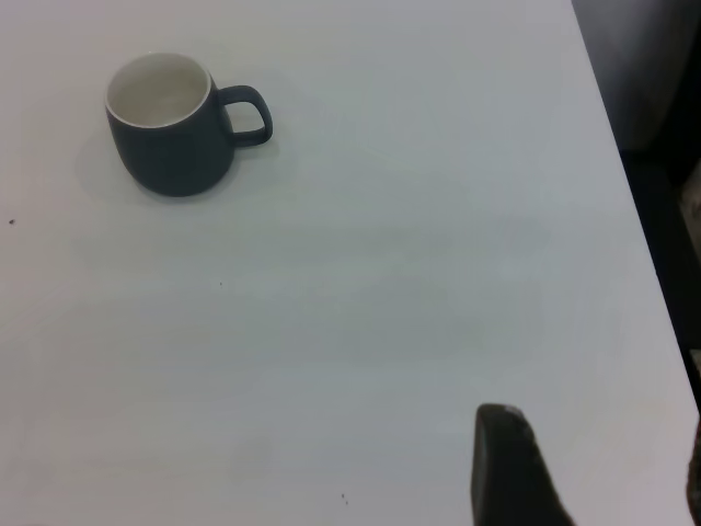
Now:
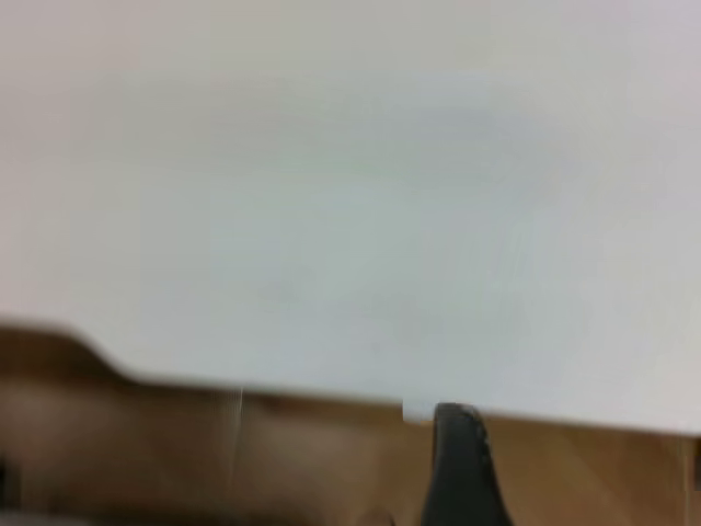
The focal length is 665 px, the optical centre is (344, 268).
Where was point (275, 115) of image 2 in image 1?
[232, 292]
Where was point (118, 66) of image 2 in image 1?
[91, 272]
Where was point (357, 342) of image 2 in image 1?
[332, 490]
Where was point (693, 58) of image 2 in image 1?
[584, 195]
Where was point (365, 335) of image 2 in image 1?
[338, 482]
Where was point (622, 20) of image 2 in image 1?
[516, 175]
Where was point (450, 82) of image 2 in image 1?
[381, 243]
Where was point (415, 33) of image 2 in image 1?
[345, 209]
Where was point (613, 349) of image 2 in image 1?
[575, 458]
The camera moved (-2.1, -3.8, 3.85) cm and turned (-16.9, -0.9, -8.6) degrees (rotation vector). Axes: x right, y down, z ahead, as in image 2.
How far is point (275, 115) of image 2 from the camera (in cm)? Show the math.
Same point in image 1: (232, 292)
Lens distortion: small
Corrected for the turn = (232, 292) rotated by (16.9, 0.9, 8.6) degrees = (251, 76)
Disparity in y = 76 - 115 = -39 px
Pixels from centre = 76 - 268 = -192 px
Depth = (focal length * move down - pixels from centre * move ahead) / disparity = (665 * (-3.8) - (-192) * 3.85) / (-39) = (-2527 - (-739.2)) / (-39) = -1787.8 / (-39) = 45.8 cm
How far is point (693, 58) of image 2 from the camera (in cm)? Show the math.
Same point in image 1: (584, 195)
Lens distortion: small
Corrected for the turn = (584, 195) rotated by (16.9, 0.9, 8.6) degrees = (638, 25)
Disparity in x = 638 - 693 = -55 px
Pixels from centre = 638 - 344 = 294 px
Depth = (focal length * move right - pixels from centre * move ahead) / disparity = (665 * (-2.1) - 294 * 3.85) / (-55) = (-1396.5 - 1131.9) / (-55) = -2528.4 / (-55) = 46.0 cm
